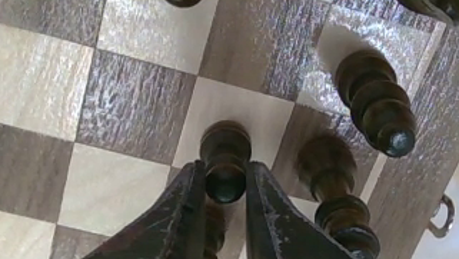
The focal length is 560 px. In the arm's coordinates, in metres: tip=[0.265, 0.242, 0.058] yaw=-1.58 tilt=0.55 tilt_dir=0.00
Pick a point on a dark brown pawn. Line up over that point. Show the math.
Dark brown pawn: at (378, 103)
Spot straight below the gripper: (225, 176)
Error right in the picture ≈ 0.036 m
Error up in the picture ≈ 0.025 m
Picture right, in the arm's axes = (cos(yaw), sin(yaw)) = (cos(-1.58), sin(-1.58)) = (-0.009, -1.000)
Picture up, in the arm's axes = (-sin(yaw), cos(yaw)) = (1.000, -0.009)
Move = error right × picture right + error up × picture up = 0.036 × (-0.009, -1.000) + 0.025 × (1.000, -0.009) = (0.025, -0.036) m
Goal = tip + move = (0.265, 0.242) + (0.025, -0.036) = (0.290, 0.206) m
Length of the move = √(0.025² + (-0.036)²) = 0.044 m
Lined up already (within 0.02 m)? 0.044 ≥ 0.02, so no
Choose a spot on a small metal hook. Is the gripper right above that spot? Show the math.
Small metal hook: at (445, 228)
Spot straight below the gripper: (225, 176)
Error right in the picture ≈ 0.072 m
Error up in the picture ≈ -0.031 m
Picture right, in the arm's axes = (cos(yaw), sin(yaw)) = (cos(-1.58), sin(-1.58)) = (-0.009, -1.000)
Picture up, in the arm's axes = (-sin(yaw), cos(yaw)) = (1.000, -0.009)
Move = error right × picture right + error up × picture up = 0.072 × (-0.009, -1.000) + (-0.031) × (1.000, -0.009) = (-0.032, -0.072) m
Goal = tip + move = (0.265, 0.242) + (-0.032, -0.072) = (0.233, 0.170) m
Length of the move = √((-0.032)² + (-0.072)²) = 0.079 m
Lined up (within 0.02 m)? 0.079 ≥ 0.02, so no
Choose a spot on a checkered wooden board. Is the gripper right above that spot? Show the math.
Checkered wooden board: at (0, 96)
Spot straight below the gripper: (225, 176)
Error right in the picture ≈ -0.066 m
Error up in the picture ≈ 0.015 m
Picture right, in the arm's axes = (cos(yaw), sin(yaw)) = (cos(-1.58), sin(-1.58)) = (-0.009, -1.000)
Picture up, in the arm's axes = (-sin(yaw), cos(yaw)) = (1.000, -0.009)
Move = error right × picture right + error up × picture up = -0.066 × (-0.009, -1.000) + 0.015 × (1.000, -0.009) = (0.016, 0.066) m
Goal = tip + move = (0.265, 0.242) + (0.016, 0.066) = (0.281, 0.308) m
Length of the move = √(0.016² + 0.066²) = 0.068 m
Lined up (within 0.02 m)? 0.068 ≥ 0.02, so no
